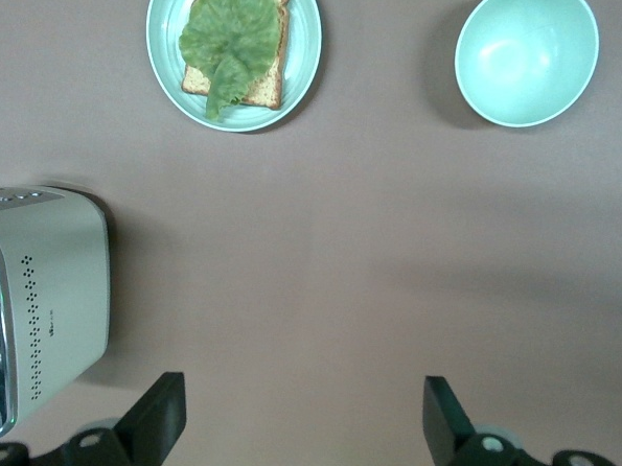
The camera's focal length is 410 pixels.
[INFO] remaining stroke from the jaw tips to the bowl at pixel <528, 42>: 11.4 in.
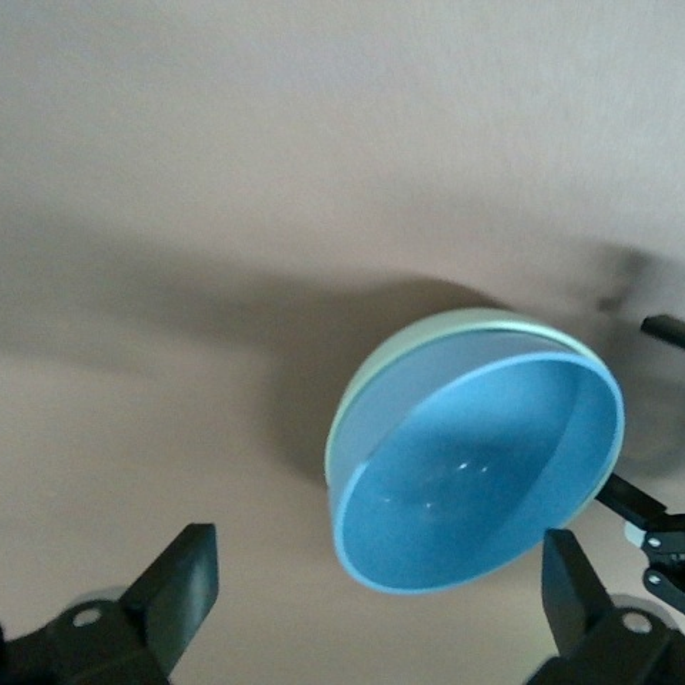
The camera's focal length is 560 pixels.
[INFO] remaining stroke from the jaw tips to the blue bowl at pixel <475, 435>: 4.3 in.
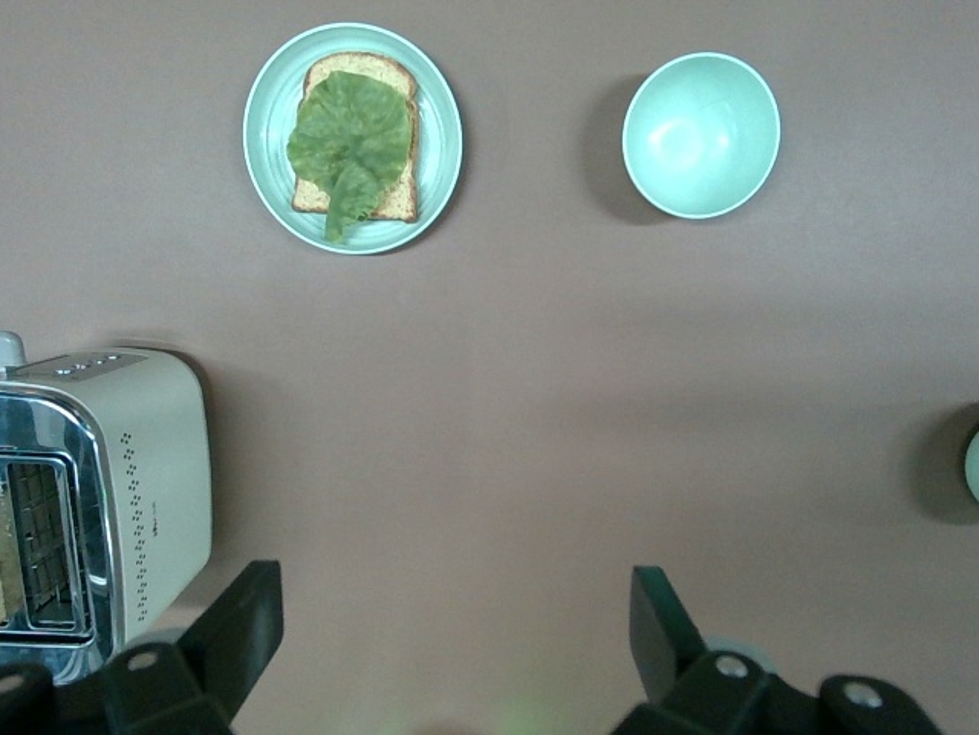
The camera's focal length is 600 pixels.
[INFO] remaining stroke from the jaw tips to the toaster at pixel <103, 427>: 11.1 in.
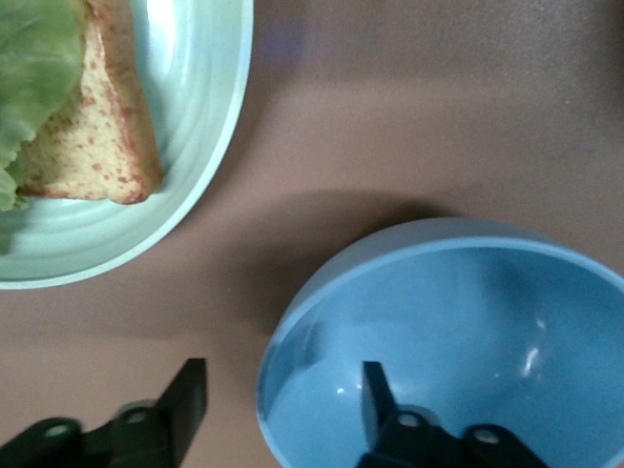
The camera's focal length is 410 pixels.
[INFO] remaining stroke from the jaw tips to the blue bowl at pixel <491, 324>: 0.7 in.
